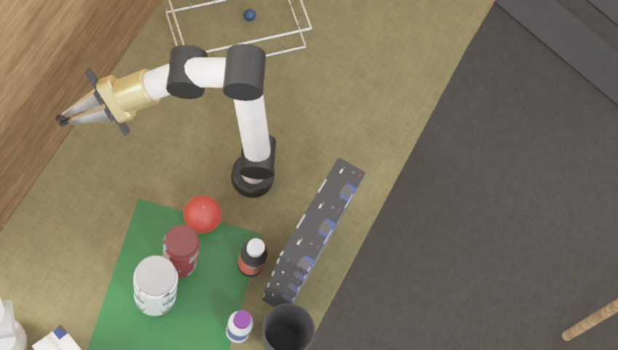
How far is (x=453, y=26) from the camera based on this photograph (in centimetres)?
219.8

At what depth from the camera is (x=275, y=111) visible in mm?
2068

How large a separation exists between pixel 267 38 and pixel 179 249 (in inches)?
18.70

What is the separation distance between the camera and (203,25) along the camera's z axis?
211.4 centimetres

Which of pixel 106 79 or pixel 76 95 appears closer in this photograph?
pixel 106 79

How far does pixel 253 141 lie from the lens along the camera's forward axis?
1786 millimetres

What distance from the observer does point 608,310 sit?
2697mm

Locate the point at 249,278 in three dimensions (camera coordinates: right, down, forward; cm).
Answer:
(-10.9, 18.9, 193.8)

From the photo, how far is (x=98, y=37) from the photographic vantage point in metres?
2.387

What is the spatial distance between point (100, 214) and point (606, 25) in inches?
80.75

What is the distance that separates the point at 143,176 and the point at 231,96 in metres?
0.435

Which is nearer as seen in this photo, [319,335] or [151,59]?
[151,59]

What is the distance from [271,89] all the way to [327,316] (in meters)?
1.005

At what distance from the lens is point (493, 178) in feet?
10.300

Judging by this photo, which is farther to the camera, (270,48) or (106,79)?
(270,48)

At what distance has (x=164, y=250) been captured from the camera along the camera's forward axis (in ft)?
5.976

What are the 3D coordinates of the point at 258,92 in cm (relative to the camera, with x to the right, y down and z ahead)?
(-7.6, -12.3, 159.2)
